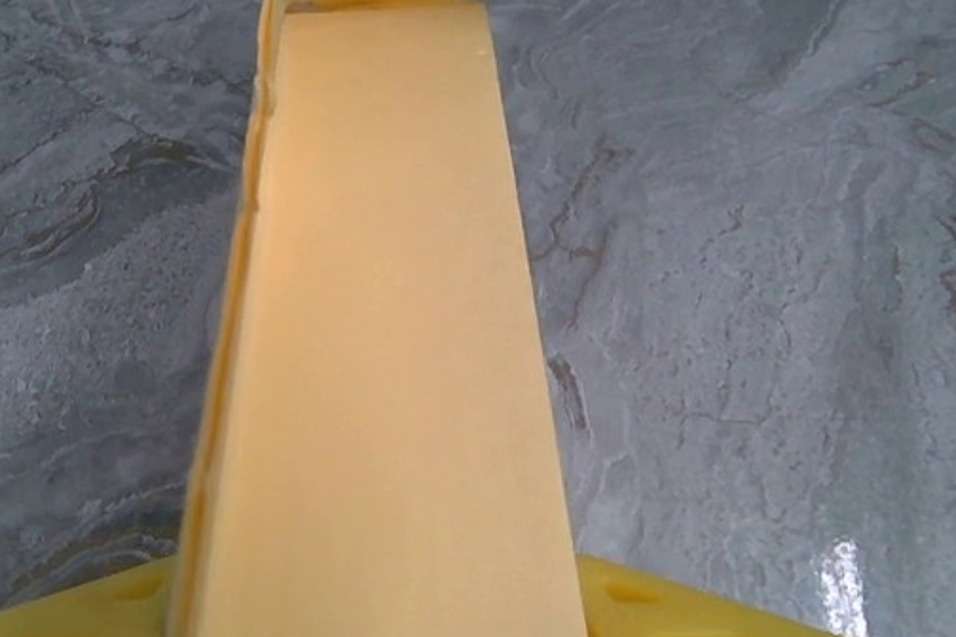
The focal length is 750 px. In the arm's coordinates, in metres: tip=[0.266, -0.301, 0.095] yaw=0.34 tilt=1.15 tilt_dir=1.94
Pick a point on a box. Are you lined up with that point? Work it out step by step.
Box: at (382, 353)
Where the gripper would land if lowered vertically: (382, 597)
Error right in the picture ≈ 0.003 m
Error up in the picture ≈ 0.019 m
Picture right, in the arm's axes = (cos(yaw), sin(yaw)) = (cos(0.34), sin(0.34)) = (0.943, 0.333)
Picture up, in the arm's axes = (-sin(yaw), cos(yaw)) = (-0.333, 0.943)
Move = error right × picture right + error up × picture up = 0.003 × (0.943, 0.333) + 0.019 × (-0.333, 0.943) = (-0.003, 0.019) m
Target = tip + move = (0.266, -0.301) + (-0.003, 0.019) = (0.263, -0.282) m
Length of the move = √((-0.003)² + 0.019²) = 0.019 m
Lined up (within 0.02 m)? 0.019 < 0.02, so yes
